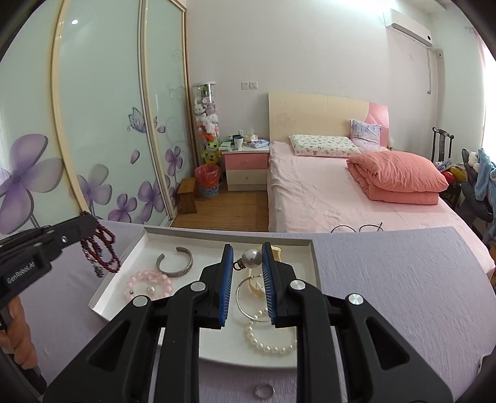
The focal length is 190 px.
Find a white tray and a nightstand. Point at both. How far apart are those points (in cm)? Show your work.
White tray: at (228, 346), depth ~ 18.5 cm
Nightstand: at (247, 165), depth ~ 190.1 cm
Difference in the image plane ~ 53.7 cm
Depth difference = 190.1 - 18.5 = 171.6 cm
Straight-line distance = sqrt(difference in the image plane**2 + depth difference**2) = sqrt(53.7**2 + 171.6**2) = 179.8 cm
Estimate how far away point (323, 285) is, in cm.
25.8
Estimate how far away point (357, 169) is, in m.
1.246
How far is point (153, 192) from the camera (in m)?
1.399
